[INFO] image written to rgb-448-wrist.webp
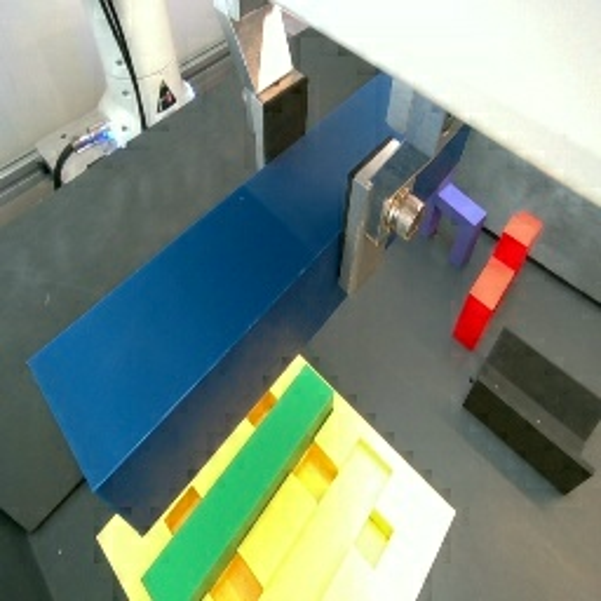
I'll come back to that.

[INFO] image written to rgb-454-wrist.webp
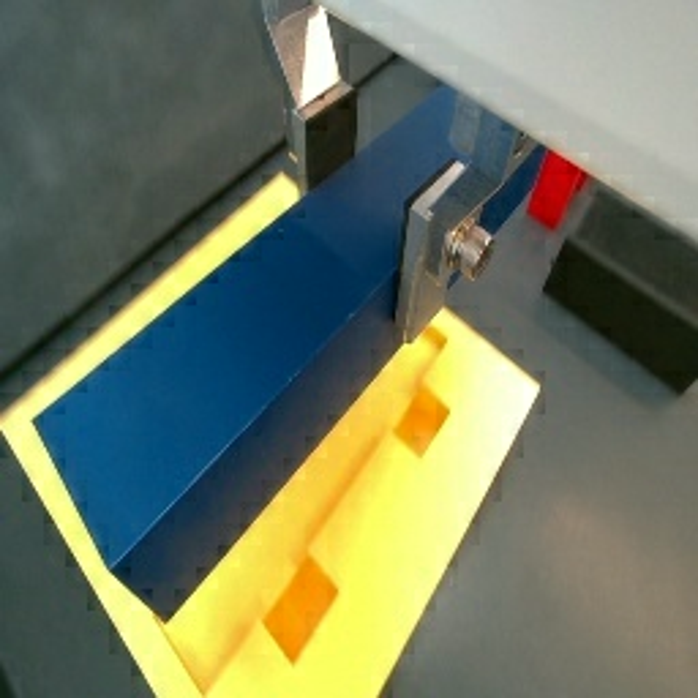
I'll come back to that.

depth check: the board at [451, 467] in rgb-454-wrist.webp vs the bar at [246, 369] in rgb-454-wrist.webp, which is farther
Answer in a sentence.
Out of the board at [451, 467] in rgb-454-wrist.webp and the bar at [246, 369] in rgb-454-wrist.webp, the one further from the camera is the board.
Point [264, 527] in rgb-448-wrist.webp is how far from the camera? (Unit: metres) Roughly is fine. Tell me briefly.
Point [264, 527] in rgb-448-wrist.webp is at a depth of 0.32 m.
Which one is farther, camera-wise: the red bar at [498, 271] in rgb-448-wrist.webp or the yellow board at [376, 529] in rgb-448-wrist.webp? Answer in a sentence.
Between the red bar at [498, 271] in rgb-448-wrist.webp and the yellow board at [376, 529] in rgb-448-wrist.webp, the greater distance from the camera belongs to the red bar.
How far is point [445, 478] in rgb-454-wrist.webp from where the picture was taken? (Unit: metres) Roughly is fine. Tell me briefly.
Point [445, 478] in rgb-454-wrist.webp sits 0.24 m from the camera.
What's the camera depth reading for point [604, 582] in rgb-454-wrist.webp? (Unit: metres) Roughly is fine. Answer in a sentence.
In camera coordinates, point [604, 582] in rgb-454-wrist.webp has a depth of 0.26 m.
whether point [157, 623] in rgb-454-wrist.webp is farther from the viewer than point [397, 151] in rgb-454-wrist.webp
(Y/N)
Y
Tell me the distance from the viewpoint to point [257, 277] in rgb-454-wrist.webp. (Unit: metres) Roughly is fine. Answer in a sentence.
Looking through the camera, point [257, 277] in rgb-454-wrist.webp is about 0.13 m away.
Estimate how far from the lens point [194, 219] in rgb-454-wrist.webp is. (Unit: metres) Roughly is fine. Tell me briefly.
The scene depth at point [194, 219] in rgb-454-wrist.webp is 0.40 m.
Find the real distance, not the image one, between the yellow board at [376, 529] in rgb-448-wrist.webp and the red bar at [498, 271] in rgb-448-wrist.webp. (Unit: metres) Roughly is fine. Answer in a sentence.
Between the yellow board at [376, 529] in rgb-448-wrist.webp and the red bar at [498, 271] in rgb-448-wrist.webp, the distance is 0.28 m.
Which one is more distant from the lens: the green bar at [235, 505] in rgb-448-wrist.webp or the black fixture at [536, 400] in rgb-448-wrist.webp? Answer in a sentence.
From the camera's viewpoint, the farther of the green bar at [235, 505] in rgb-448-wrist.webp and the black fixture at [536, 400] in rgb-448-wrist.webp is the black fixture.
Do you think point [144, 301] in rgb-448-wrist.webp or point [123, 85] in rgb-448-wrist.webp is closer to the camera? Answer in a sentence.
In the depth comparison of point [144, 301] in rgb-448-wrist.webp and point [123, 85] in rgb-448-wrist.webp, the closer one is point [144, 301] in rgb-448-wrist.webp.
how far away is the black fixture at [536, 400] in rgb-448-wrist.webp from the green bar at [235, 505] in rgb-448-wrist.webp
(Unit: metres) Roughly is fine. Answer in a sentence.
Measured in 3D, the distance from the green bar at [235, 505] in rgb-448-wrist.webp to the black fixture at [536, 400] in rgb-448-wrist.webp is 0.36 m.
